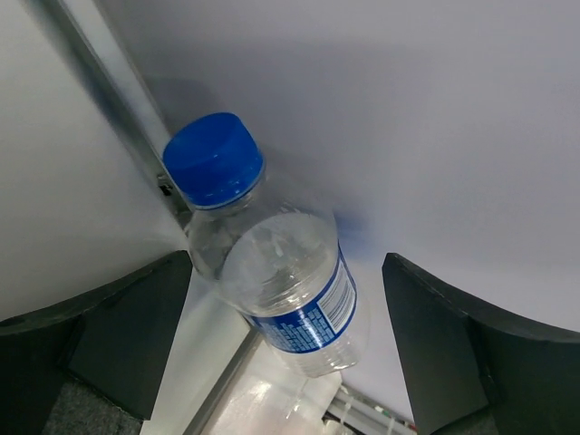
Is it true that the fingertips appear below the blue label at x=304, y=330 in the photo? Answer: no
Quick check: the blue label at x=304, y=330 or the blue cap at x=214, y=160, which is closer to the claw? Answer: blue label
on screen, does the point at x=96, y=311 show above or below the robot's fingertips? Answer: below
